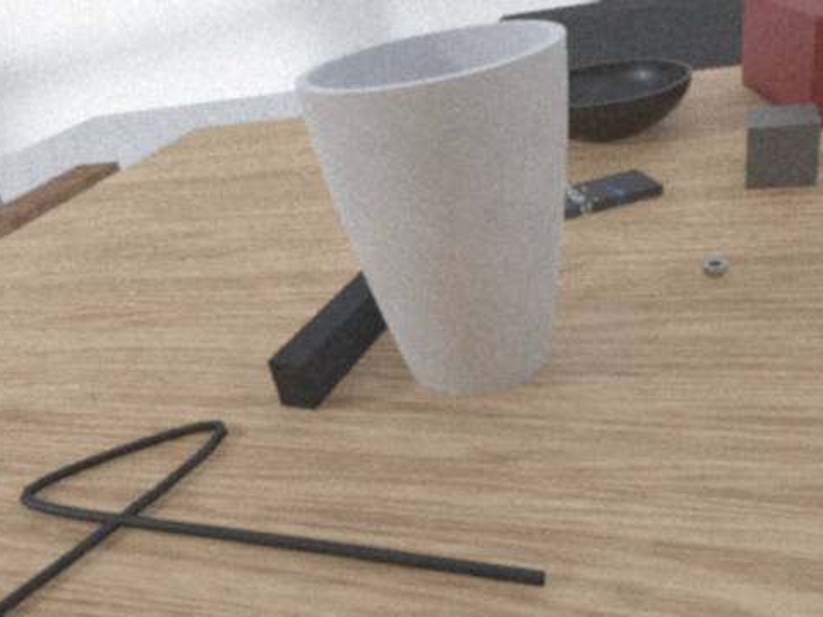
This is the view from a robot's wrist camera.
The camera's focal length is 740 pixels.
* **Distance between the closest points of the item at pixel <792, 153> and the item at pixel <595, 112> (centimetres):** 7
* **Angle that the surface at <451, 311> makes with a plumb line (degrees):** 10
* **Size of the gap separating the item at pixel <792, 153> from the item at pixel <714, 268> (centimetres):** 10
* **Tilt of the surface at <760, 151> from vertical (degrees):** 0
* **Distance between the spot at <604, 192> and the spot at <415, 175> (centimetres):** 23
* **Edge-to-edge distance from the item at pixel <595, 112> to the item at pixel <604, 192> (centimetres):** 5
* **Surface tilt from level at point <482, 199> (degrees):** 83
